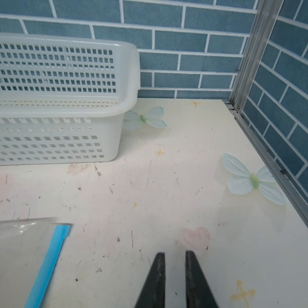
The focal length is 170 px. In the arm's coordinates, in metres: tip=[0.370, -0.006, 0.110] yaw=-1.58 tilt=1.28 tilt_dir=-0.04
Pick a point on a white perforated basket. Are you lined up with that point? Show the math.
White perforated basket: at (28, 139)
Spot straight below the gripper: (162, 302)
Error right in the picture ≈ -0.172 m
Error up in the picture ≈ 0.141 m
Picture right, in the arm's axes = (cos(yaw), sin(yaw)) = (cos(-1.58), sin(-1.58)) = (-0.009, -1.000)
Picture up, in the arm's axes = (-sin(yaw), cos(yaw)) = (1.000, -0.009)
Move = error right × picture right + error up × picture up = -0.172 × (-0.009, -1.000) + 0.141 × (1.000, -0.009) = (0.143, 0.171) m
Goal = tip + move = (0.370, -0.006) + (0.143, 0.171) = (0.513, 0.165) m
Distance to move = √(0.143² + 0.171²) = 0.223 m
Lined up (within 0.02 m)? 0.223 ≥ 0.02, so no
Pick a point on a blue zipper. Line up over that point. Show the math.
Blue zipper: at (50, 264)
Spot straight below the gripper: (162, 302)
Error right in the picture ≈ -0.114 m
Error up in the picture ≈ 0.028 m
Picture right, in the arm's axes = (cos(yaw), sin(yaw)) = (cos(-1.58), sin(-1.58)) = (-0.009, -1.000)
Picture up, in the arm's axes = (-sin(yaw), cos(yaw)) = (1.000, -0.009)
Move = error right × picture right + error up × picture up = -0.114 × (-0.009, -1.000) + 0.028 × (1.000, -0.009) = (0.029, 0.114) m
Goal = tip + move = (0.370, -0.006) + (0.029, 0.114) = (0.399, 0.108) m
Distance to move = √(0.029² + 0.114²) = 0.118 m
Already lined up (within 0.02 m)? 0.118 ≥ 0.02, so no
